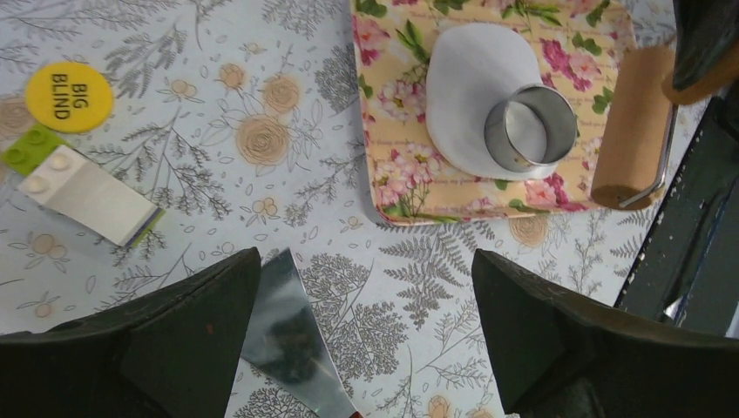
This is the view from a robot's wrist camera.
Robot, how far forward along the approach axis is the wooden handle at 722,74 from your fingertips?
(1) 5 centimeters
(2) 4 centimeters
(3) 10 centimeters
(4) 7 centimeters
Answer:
(4) 7 centimeters
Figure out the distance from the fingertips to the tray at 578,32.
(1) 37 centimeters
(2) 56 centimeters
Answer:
(1) 37 centimeters
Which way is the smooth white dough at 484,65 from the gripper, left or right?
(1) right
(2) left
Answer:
(1) right
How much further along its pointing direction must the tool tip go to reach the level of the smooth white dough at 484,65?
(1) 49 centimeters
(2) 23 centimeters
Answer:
(2) 23 centimeters
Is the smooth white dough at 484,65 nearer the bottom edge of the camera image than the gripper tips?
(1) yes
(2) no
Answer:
(2) no
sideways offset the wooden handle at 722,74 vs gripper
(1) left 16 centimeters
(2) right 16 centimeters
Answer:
(2) right 16 centimeters
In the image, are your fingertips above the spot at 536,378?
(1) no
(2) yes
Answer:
(2) yes
